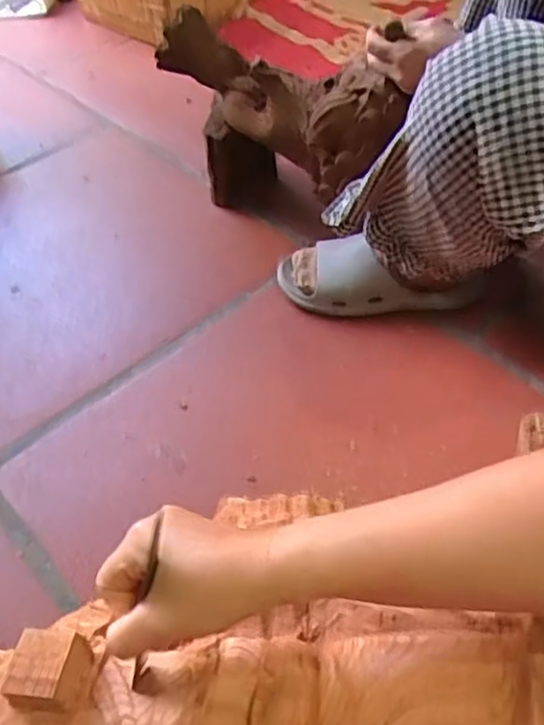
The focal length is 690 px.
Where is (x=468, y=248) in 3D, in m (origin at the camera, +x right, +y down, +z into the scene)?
(0.158, -0.092, 0.553)

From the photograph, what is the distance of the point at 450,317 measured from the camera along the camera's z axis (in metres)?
0.846

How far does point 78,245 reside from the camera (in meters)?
0.964

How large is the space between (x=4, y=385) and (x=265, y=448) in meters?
0.314

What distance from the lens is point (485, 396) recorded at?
29.45 inches

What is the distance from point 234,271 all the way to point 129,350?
0.188m

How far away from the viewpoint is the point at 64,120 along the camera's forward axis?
1.184 meters

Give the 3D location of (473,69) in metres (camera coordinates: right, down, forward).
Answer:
(0.129, -0.187, 0.439)

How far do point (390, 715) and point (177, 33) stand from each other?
2.604 feet

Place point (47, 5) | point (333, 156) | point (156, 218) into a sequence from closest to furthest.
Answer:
point (333, 156), point (156, 218), point (47, 5)

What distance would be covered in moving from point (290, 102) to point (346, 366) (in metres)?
0.325

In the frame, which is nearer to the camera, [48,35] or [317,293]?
[317,293]

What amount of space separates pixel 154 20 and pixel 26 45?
0.277 meters

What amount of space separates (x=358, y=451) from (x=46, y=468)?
0.330m

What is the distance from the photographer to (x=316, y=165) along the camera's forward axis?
2.763 ft

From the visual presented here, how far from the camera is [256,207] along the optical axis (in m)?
1.001

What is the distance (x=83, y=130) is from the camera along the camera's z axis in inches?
46.27

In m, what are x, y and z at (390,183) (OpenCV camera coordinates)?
(0.100, -0.152, 0.585)

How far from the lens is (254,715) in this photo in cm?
38.8

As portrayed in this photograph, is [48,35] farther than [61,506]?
Yes

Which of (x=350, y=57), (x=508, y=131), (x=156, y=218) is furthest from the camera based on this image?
(x=350, y=57)

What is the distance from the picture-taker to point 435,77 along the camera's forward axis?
1.513 ft
